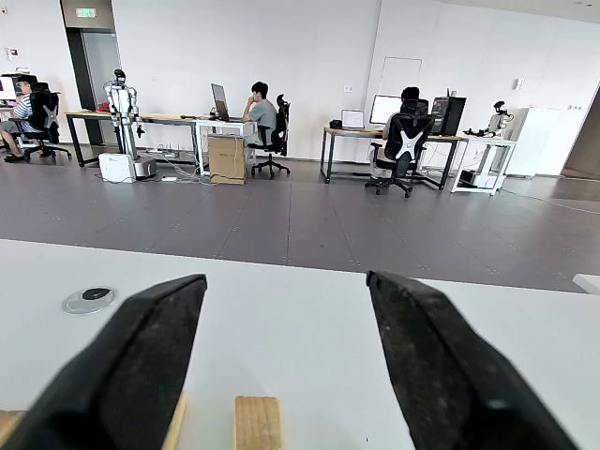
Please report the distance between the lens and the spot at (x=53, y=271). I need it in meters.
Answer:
Around 0.38 meters.
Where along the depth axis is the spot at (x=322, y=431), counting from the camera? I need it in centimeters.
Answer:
Around 22 centimeters.
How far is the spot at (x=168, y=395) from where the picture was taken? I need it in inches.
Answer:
Around 3 inches.
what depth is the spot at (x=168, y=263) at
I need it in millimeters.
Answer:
Around 412 millimeters.
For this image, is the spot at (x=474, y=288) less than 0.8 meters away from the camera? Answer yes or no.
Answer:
Yes.
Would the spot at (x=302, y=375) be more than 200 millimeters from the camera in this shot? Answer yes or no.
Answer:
Yes.
